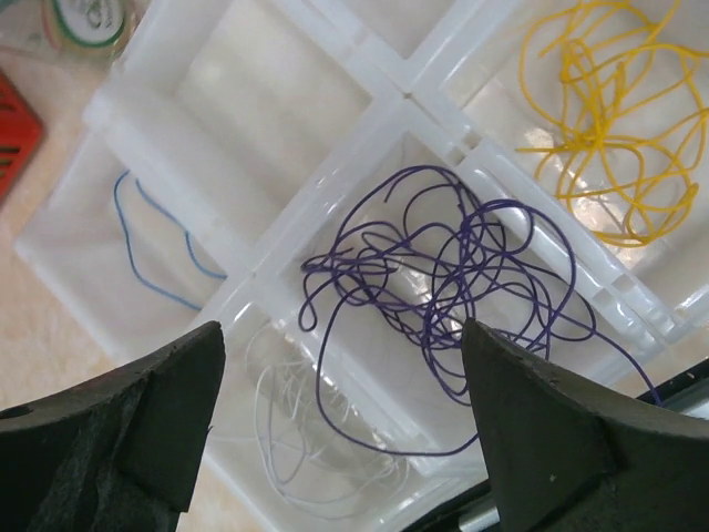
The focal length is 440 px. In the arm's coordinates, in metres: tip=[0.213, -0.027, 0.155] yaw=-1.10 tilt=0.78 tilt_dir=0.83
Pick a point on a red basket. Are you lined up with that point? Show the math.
Red basket: pixel (20, 128)
Where the gripper would land if lowered straight down: (417, 269)
Offset right in the picture ~ -0.311 m
Offset up in the picture ~ 0.097 m
Picture right, in the arm's axes = (cos(yaw), sin(yaw)) = (cos(-1.10), sin(-1.10)) = (0.454, -0.891)
Picture up, in the arm's axes = (-sin(yaw), cos(yaw)) = (0.891, 0.454)
Move = offset right * picture right + offset up * picture up = -0.311 * (0.454, -0.891) + 0.097 * (0.891, 0.454) = (-0.055, 0.321) m
Target = tip + move = (0.213, -0.027) + (-0.055, 0.321) = (0.158, 0.294) m
Distance to move = sqrt((-0.055)**2 + 0.321**2) = 0.326 m
Lined up (within 0.02 m)? 0.326 >= 0.02, so no
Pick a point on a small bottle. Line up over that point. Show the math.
Small bottle: pixel (55, 30)
Where the gripper would land if lowered straight down: (417, 269)
Offset right in the picture ~ -0.206 m
Offset up in the picture ~ 0.141 m
Picture right, in the arm's axes = (cos(yaw), sin(yaw)) = (cos(-1.10), sin(-1.10)) = (0.454, -0.891)
Picture up, in the arm's axes = (-sin(yaw), cos(yaw)) = (0.891, 0.454)
Move = offset right * picture right + offset up * picture up = -0.206 * (0.454, -0.891) + 0.141 * (0.891, 0.454) = (0.032, 0.248) m
Target = tip + move = (0.213, -0.027) + (0.032, 0.248) = (0.245, 0.221) m
Distance to move = sqrt(0.032**2 + 0.248**2) = 0.250 m
Lined up to begin with (within 0.02 m)? 0.250 >= 0.02, so no
